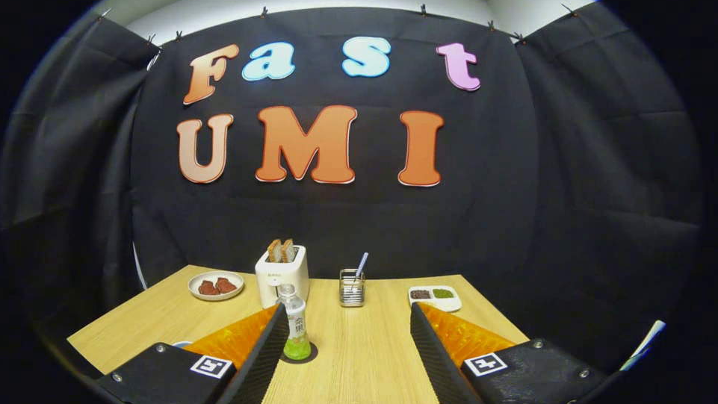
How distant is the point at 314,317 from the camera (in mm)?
594

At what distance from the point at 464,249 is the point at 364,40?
1007mm

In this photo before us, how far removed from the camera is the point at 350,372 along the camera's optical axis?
0.369 m

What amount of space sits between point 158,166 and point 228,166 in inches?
16.45

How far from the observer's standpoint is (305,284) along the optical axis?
70.6cm

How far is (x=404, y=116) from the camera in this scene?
2.591ft

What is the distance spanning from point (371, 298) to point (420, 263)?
0.810 ft

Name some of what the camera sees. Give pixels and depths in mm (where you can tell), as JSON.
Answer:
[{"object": "bottle", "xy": [294, 329]}, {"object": "white divided dish", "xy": [434, 296], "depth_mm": 652}, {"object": "wooden worktop", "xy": [352, 384], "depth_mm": 329}, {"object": "dark round coaster", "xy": [313, 353], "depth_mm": 429}, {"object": "white toaster", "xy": [282, 275], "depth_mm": 563}, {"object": "small wire holder", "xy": [352, 287]}]

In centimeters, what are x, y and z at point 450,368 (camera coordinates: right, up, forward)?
(3.7, -7.5, 7.0)

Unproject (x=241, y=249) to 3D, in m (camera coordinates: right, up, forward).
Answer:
(-0.456, -0.209, 0.861)

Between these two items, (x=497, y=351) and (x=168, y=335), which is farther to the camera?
(x=168, y=335)

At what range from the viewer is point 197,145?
0.821 m

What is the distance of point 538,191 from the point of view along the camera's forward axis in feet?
2.651

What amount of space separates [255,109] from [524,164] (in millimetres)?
1065

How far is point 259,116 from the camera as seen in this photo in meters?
0.796

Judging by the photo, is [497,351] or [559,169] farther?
[559,169]

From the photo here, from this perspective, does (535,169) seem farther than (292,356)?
Yes

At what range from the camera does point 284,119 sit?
79.3cm
